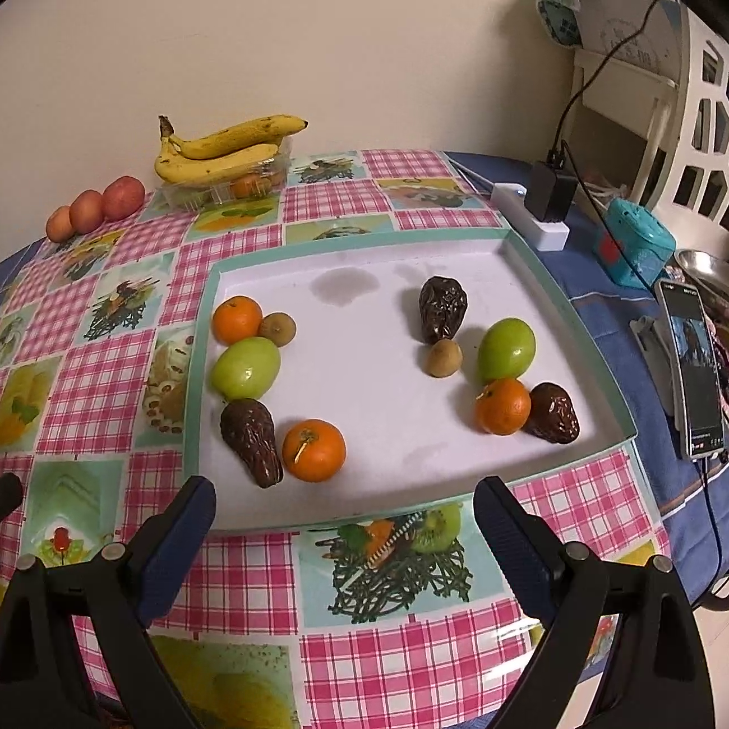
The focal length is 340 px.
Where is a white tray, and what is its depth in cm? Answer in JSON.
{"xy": [360, 494], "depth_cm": 19.2}
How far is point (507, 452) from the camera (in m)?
0.20
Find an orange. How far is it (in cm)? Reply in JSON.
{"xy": [237, 318], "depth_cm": 23.5}
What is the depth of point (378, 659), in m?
0.14
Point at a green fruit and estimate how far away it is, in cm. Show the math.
Pixel: (246, 368)
Opposite edges: (221, 395), (274, 343)
Apparent size = √((274 - 221)² + (395 - 343)²) = 74 px
True size ≈ 4.7 cm
Distance from the camera = focal length · true size / apparent size = 340 · 4.7 / 74 = 21.6 cm
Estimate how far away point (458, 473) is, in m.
0.19
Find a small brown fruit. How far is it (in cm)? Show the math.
Pixel: (278, 328)
Opposite edges: (263, 319), (294, 337)
Apparent size = √((294 - 263)² + (337 - 319)²) = 36 px
True size ≈ 2.6 cm
Distance from the camera = focal length · true size / apparent size = 340 · 2.6 / 36 = 24.6 cm
